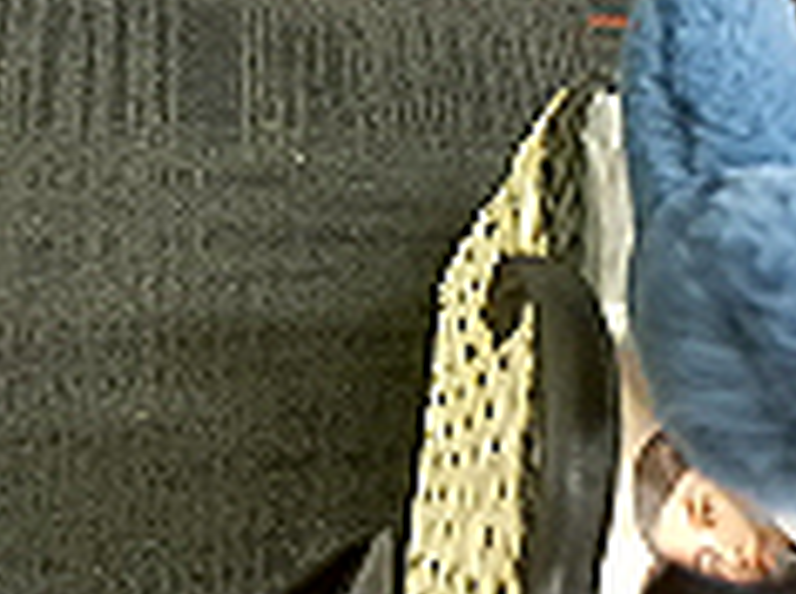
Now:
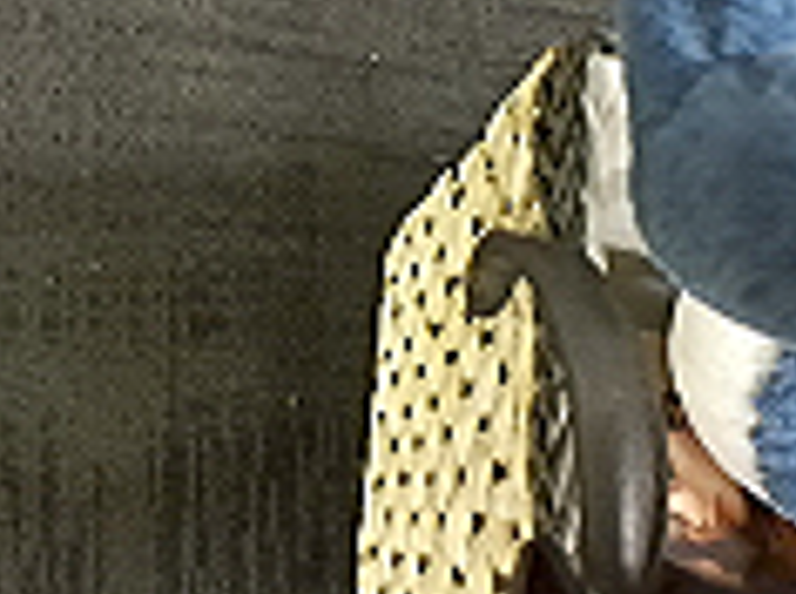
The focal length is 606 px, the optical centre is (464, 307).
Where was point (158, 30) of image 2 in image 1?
[227, 238]
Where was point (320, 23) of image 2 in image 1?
[408, 198]
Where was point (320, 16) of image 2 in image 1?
[407, 191]
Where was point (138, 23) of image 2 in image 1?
[205, 235]
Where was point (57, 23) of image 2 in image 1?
[117, 251]
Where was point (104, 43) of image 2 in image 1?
[168, 264]
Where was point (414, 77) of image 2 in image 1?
hidden
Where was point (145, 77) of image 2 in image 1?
[212, 294]
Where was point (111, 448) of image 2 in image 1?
out of view
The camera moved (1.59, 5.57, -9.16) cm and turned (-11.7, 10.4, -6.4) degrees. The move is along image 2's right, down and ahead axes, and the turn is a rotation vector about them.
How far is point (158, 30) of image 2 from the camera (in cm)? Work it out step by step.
Match in image 1: (227, 238)
Lens distortion: small
With the camera's turn undone = (227, 238) rotated by (11.7, -10.4, 6.4) degrees = (90, 57)
Parallax in x = 90 - 158 = -68 px
Pixels from centre = 90 - 464 = -374 px
Depth = (focal length * move right - pixels from centre * move ahead) / parallax = (606 * 1.59 - (-374) * (-9.16)) / (-68) = (963.54 - 3425.84) / (-68) = -2462.3 / (-68) = 36.2 cm
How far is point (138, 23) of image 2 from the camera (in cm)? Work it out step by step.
Match in image 1: (205, 235)
Lens distortion: small
With the camera's turn undone = (205, 235) rotated by (11.7, -10.4, 6.4) degrees = (62, 49)
Parallax in x = 62 - 138 = -76 px
Pixels from centre = 62 - 464 = -402 px
Depth = (focal length * move right - pixels from centre * move ahead) / parallax = (606 * 1.59 - (-402) * (-9.16)) / (-76) = (963.54 - 3682.32) / (-76) = -2718.78 / (-76) = 35.8 cm
